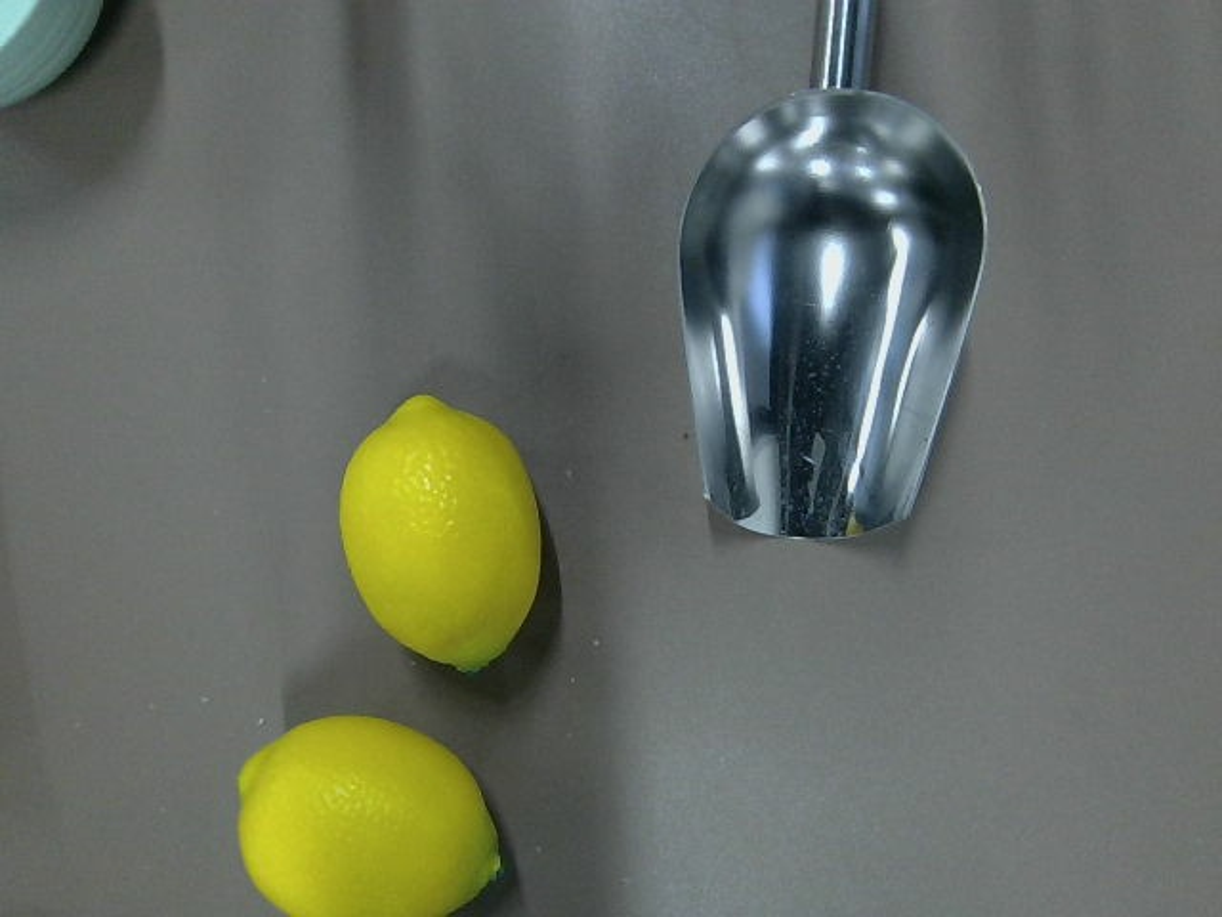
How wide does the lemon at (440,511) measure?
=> Roughly 0.070 m
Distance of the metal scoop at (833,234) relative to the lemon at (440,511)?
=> Roughly 0.152 m
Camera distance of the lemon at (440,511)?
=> Roughly 0.274 m
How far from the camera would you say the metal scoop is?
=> Roughly 0.283 m
